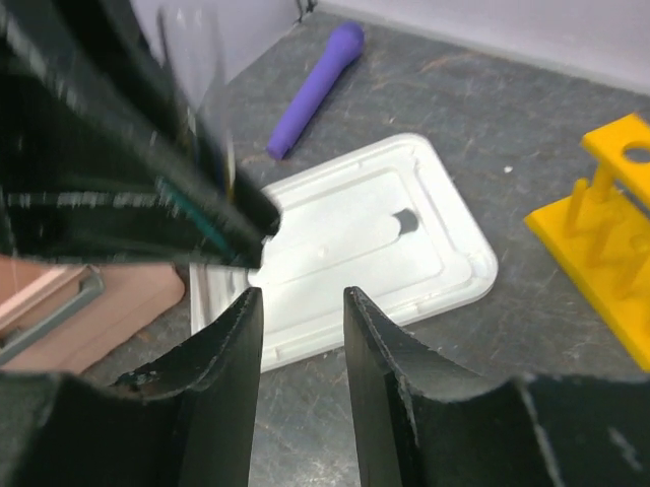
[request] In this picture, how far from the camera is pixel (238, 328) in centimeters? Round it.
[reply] 10
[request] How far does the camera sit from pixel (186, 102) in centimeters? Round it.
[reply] 15
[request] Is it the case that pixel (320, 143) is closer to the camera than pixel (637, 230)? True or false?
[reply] false
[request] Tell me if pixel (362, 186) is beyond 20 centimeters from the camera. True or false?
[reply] true
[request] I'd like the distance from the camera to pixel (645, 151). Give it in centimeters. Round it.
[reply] 35
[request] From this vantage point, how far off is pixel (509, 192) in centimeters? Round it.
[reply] 44
